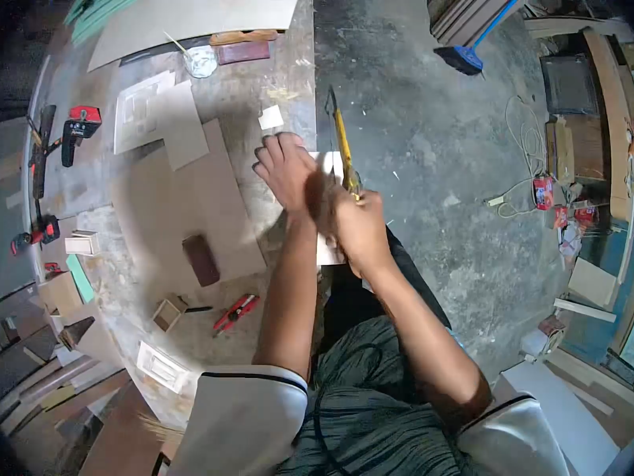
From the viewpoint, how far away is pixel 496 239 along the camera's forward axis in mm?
1335

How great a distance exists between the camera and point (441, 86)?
1118 millimetres

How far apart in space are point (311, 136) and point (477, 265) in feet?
4.880

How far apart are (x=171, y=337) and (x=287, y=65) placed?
67.5cm

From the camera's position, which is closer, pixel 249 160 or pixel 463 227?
pixel 249 160

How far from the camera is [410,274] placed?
66.4 centimetres

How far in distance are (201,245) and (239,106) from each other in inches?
10.80

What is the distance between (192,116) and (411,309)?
487mm

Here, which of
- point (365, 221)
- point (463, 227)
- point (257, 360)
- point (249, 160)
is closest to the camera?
point (257, 360)

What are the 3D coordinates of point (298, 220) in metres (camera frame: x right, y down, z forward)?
(-0.029, -0.026, 0.380)

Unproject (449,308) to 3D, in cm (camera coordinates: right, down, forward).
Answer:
(90.5, 48.0, 144.2)

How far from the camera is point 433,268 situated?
1.368 meters

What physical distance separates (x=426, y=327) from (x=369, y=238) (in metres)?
0.119

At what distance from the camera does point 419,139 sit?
46.78 inches

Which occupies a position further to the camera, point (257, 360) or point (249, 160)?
point (249, 160)

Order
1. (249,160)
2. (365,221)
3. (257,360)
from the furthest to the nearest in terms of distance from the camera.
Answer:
(249,160), (365,221), (257,360)

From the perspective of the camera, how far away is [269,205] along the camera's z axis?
0.446 metres

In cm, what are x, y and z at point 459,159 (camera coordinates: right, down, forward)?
(83.5, -47.0, 120.6)

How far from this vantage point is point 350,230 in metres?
0.266

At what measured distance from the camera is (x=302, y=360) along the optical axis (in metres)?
0.240

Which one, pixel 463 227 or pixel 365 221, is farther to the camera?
pixel 463 227

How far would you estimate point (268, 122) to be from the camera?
15.95 inches

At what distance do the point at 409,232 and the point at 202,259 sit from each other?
1.150 m
